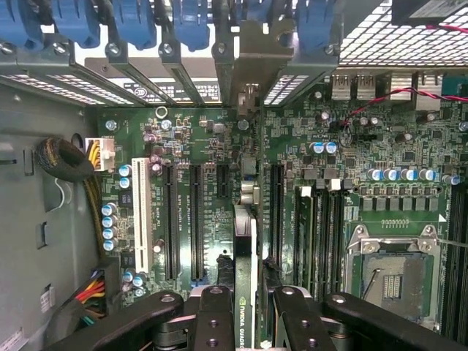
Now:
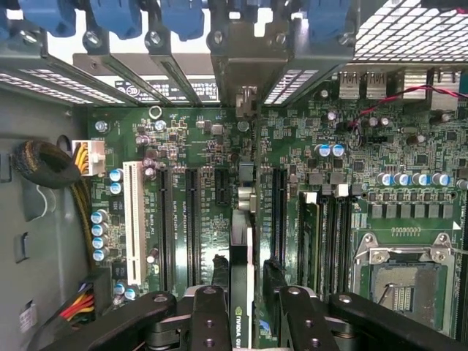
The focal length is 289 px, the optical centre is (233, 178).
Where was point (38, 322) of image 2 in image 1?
[56, 303]
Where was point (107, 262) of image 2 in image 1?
[116, 252]
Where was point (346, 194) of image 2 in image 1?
[338, 188]
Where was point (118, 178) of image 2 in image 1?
[127, 174]
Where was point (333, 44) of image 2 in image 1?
[320, 53]
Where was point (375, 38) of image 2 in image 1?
[361, 46]
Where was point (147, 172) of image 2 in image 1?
[154, 168]
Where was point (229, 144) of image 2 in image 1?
[230, 142]
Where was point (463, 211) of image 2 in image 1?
[448, 204]
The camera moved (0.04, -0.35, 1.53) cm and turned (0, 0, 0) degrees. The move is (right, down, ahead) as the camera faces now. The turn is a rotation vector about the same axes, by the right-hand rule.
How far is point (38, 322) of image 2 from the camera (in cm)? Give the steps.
Same point in image 1: (56, 303)
Lens distortion: small
With the camera's turn undone = (56, 303) rotated by (0, 0, 0) degrees = (56, 303)
Disparity in y = 303 - 322 = -19 px
Pixels from centre = 303 - 178 = 125 px
Depth = (focal length · move down - pixels from centre · move ahead) / disparity = (289 · (-0.35) - 125 · 1.53) / (-19) = (-101.15 - 191.25) / (-19) = -292.4 / (-19) = 15.4 cm
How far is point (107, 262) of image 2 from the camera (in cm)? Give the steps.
Same point in image 1: (116, 252)
Lens distortion: small
With the camera's turn undone = (116, 252) rotated by (0, 0, 0) degrees = (116, 252)
Disparity in y = 252 - 262 = -10 px
Pixels from centre = 252 - 178 = 74 px
Depth = (focal length · move down - pixels from centre · move ahead) / disparity = (289 · (-0.35) - 74 · 1.53) / (-10) = (-101.15 - 113.22) / (-10) = -214.37 / (-10) = 21.4 cm
